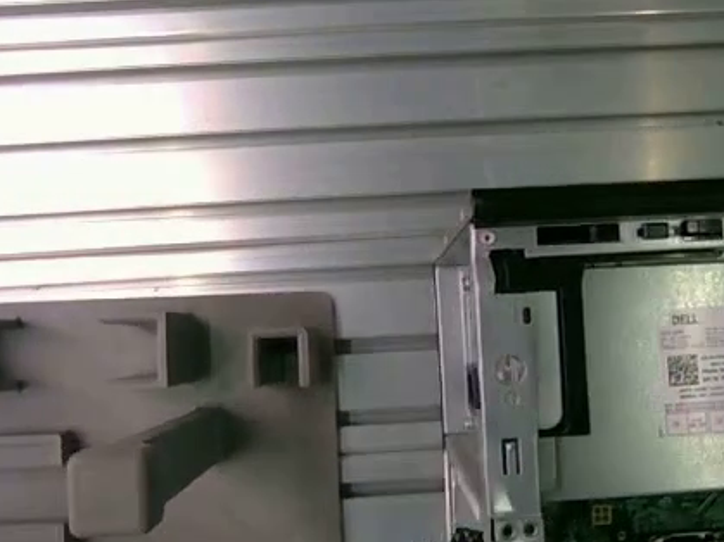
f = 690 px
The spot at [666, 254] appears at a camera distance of 0.219 m.
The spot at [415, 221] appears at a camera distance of 0.383 m.
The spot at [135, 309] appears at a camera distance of 0.378 m.
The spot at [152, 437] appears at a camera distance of 0.264 m.
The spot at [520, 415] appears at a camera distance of 0.207 m.
